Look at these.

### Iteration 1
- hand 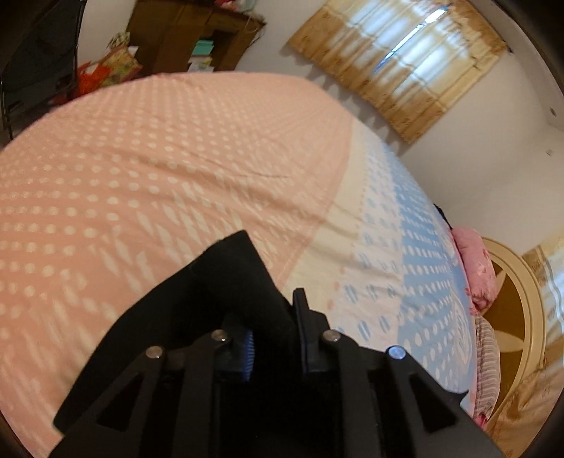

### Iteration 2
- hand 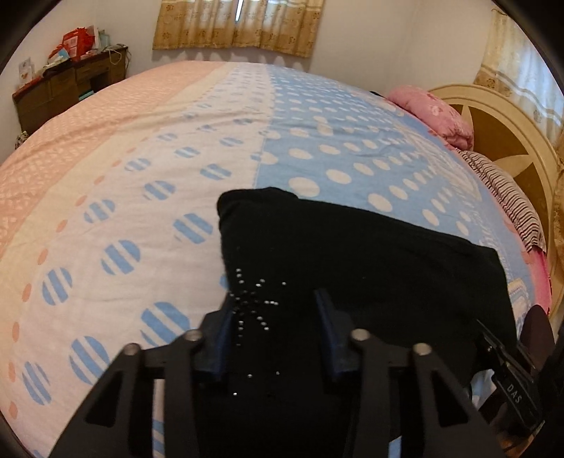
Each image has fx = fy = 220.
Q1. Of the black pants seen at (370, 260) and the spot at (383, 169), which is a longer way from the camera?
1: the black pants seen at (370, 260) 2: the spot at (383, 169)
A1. 2

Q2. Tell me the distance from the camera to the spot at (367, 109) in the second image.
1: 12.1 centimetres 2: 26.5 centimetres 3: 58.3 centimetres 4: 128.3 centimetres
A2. 3

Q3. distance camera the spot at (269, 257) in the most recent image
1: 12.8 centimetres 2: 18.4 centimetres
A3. 1

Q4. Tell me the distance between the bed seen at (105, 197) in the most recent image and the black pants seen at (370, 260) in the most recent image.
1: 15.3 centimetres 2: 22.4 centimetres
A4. 2

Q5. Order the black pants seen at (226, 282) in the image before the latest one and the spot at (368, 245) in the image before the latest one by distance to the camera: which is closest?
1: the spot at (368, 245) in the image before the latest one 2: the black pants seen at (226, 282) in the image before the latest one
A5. 2

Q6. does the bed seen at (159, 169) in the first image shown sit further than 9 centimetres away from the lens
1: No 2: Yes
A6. 2

